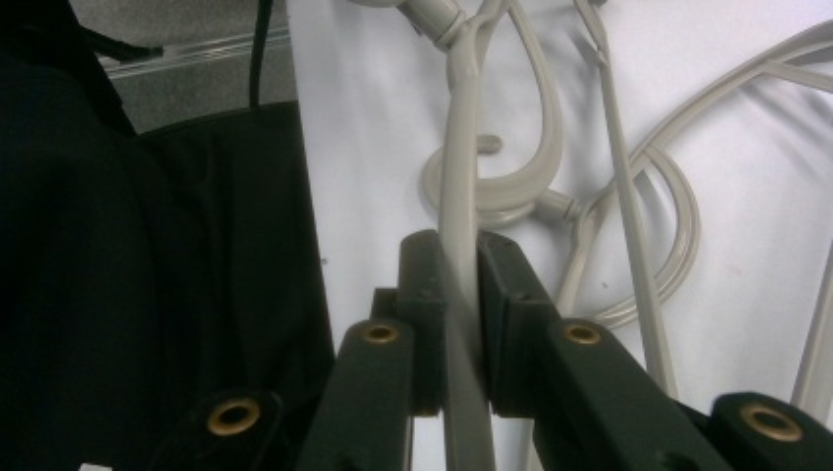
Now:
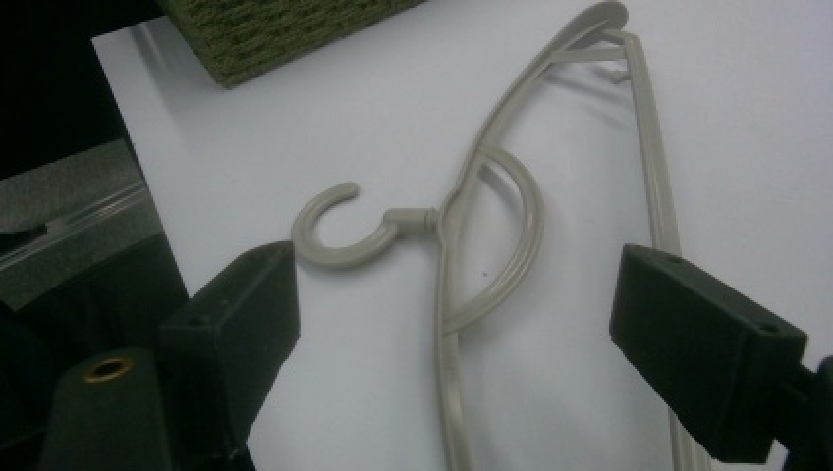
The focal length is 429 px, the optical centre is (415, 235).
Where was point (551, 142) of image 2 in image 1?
[723, 166]
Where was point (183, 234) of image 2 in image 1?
[320, 132]
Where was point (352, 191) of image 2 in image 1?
[495, 147]
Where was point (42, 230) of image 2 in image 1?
[159, 52]
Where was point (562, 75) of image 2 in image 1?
[766, 91]
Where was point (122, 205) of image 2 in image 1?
[232, 51]
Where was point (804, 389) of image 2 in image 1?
on the gripper
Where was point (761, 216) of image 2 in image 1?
out of view
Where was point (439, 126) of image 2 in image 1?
[605, 105]
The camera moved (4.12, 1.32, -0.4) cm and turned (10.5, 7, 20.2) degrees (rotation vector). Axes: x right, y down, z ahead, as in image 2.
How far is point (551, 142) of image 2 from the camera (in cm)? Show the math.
In image 1: (723, 166)
Lens distortion: small
With the camera's turn undone = (723, 166) rotated by (-10.5, -7, -20.2) degrees = (618, 163)
Disparity in x = 618 − 551 = 67 px
Pixels from centre = 618 − 415 = 203 px
Depth = (focal length × move right − pixels from centre × move ahead) / disparity = (429 × 4.12 − 203 × (-0.4)) / 67 = (1767.48 − (-81.2)) / 67 = 1848.68 / 67 = 27.6 cm
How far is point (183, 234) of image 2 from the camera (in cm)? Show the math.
In image 1: (320, 132)
Lens distortion: small
With the camera's turn undone = (320, 132) rotated by (-10.5, -7, -20.2) degrees = (250, 257)
Disparity in x = 250 − 183 = 67 px
Pixels from centre = 250 − 415 = -165 px
Depth = (focal length × move right − pixels from centre × move ahead) / disparity = (429 × 4.12 − (-165) × (-0.4)) / 67 = (1767.48 − 66) / 67 = 1701.48 / 67 = 25.4 cm
